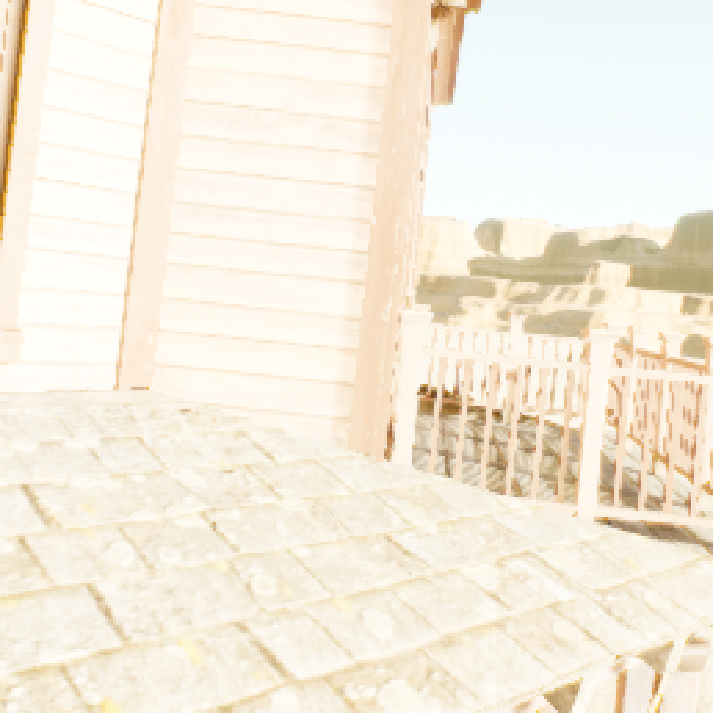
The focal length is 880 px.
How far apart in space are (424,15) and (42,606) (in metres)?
3.06

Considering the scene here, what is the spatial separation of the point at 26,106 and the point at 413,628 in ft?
8.81

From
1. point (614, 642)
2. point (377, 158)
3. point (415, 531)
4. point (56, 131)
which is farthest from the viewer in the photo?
point (377, 158)

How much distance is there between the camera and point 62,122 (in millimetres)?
4004

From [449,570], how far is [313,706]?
3.42 feet

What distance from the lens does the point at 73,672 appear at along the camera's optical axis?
2.51 m

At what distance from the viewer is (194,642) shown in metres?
2.74

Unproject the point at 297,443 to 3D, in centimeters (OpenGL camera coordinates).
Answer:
(-26, -39, -430)

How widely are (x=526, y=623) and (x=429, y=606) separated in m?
0.37

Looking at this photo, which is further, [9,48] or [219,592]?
[9,48]

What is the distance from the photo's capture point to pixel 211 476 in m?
3.76

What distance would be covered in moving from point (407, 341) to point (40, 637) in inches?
89.6

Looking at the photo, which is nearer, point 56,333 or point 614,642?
point 614,642

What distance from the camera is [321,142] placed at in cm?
430

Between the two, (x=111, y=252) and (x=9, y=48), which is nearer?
(x=9, y=48)

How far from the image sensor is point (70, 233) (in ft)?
13.5

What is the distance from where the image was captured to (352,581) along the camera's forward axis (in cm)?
327

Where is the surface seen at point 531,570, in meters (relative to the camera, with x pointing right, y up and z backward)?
(0.74, -0.86, -3.68)

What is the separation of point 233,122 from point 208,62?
328 millimetres

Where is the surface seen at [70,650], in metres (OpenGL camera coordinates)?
(-0.76, -0.78, -2.58)

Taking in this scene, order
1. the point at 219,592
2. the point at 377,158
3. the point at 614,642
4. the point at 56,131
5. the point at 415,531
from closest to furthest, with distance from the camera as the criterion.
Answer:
the point at 219,592
the point at 614,642
the point at 415,531
the point at 56,131
the point at 377,158

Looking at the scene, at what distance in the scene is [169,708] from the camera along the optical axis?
8.08 ft

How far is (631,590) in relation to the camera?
3.75 m
